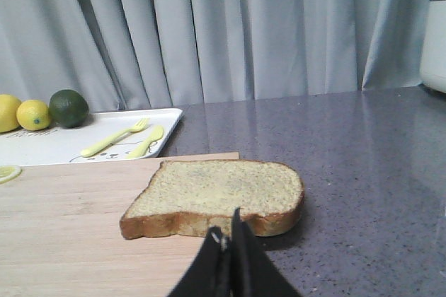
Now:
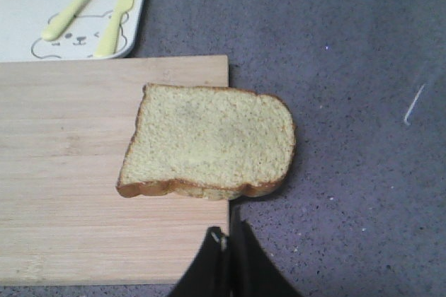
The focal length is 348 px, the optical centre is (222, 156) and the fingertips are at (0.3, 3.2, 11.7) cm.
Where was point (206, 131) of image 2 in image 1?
[215, 183]
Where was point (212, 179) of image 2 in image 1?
[217, 211]
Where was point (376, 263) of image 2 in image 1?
out of view
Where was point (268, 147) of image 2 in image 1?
[275, 192]
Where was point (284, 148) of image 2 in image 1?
[292, 193]
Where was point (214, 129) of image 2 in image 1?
[223, 182]
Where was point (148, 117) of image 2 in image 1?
[161, 178]
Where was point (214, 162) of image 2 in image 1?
[221, 201]
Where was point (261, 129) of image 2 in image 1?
[268, 181]
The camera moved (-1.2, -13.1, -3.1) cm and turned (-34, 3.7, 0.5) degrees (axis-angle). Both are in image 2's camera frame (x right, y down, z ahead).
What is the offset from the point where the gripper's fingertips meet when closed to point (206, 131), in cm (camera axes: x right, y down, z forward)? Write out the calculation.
Match in image 1: (215, 183)
Lens distortion: small
Corrected for the turn = (215, 183) rotated by (34, -3.7, -0.5) degrees = (188, -42)
Shift in y = -42 - 131 = -173 px
Pixels from centre = -42 - 156 = -198 px
Depth = (focal length · move down - pixels from centre · move ahead) / shift = (348 · (-13.1) - (-198) · (-3.1)) / (-173) = (-4558.8 - 613.8) / (-173) = -5172.6 / (-173) = 29.9 cm
Right of the camera = (x - centre x) · depth / focal length = (206 - 222) · 29.9 / 348 = -1.4 cm
Down from the camera = (y - centre y) · depth / focal length = (131 - 156) · 29.9 / 348 = -2.1 cm
From the fingertips = (right, down, depth) - fingertips = (-1.4, -2.1, 29.9) - (0.3, 3.2, 11.7) = (-1.7, -5.3, 18.2) cm
If I closed now, would that point be between the fingertips? no
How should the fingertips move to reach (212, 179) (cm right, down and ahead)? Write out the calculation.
Match in image 1: (217, 211)
Lens distortion: small
Corrected for the turn = (217, 211) rotated by (34, -3.7, -0.5) degrees = (192, -7)
Shift in y = -7 - 179 = -186 px
Pixels from centre = -7 - 156 = -163 px
Depth = (focal length · move down - pixels from centre · move ahead) / shift = (348 · (-13.1) - (-163) · (-3.1)) / (-186) = (-4558.8 - 505.3) / (-186) = -5064.1 / (-186) = 27.2 cm
Right of the camera = (x - centre x) · depth / focal length = (212 - 222) · 27.2 / 348 = -0.8 cm
Down from the camera = (y - centre y) · depth / focal length = (179 - 156) · 27.2 / 348 = 1.8 cm
From the fingertips = (right, down, depth) - fingertips = (-0.8, 1.8, 27.2) - (0.3, 3.2, 11.7) = (-1.1, -1.4, 15.5) cm
If I closed now, would that point be between the fingertips? no
